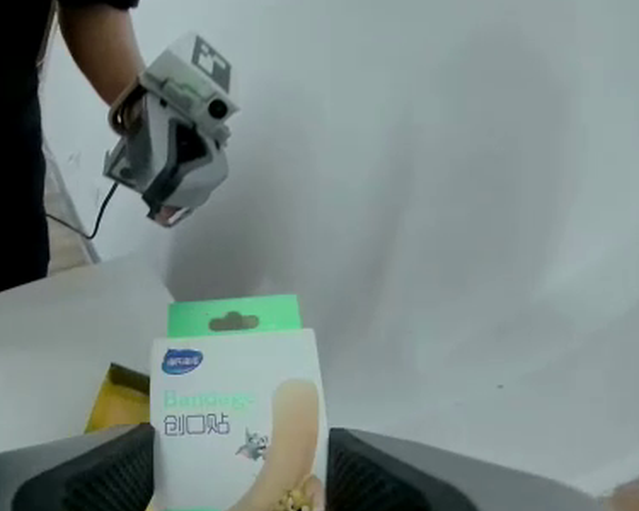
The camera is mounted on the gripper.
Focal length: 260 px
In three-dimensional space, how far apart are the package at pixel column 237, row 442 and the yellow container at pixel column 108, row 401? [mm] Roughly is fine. roughly 262 mm
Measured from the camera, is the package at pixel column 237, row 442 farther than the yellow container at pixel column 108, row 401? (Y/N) N
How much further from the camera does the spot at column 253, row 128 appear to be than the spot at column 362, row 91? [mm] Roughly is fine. roughly 85 mm
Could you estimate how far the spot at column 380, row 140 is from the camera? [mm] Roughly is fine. roughly 401 mm
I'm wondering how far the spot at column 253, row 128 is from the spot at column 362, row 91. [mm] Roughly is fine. roughly 212 mm
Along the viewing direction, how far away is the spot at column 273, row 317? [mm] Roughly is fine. roughly 100 mm
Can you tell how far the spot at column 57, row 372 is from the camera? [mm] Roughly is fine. roughly 173 mm
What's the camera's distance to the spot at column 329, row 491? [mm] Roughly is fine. roughly 71 mm
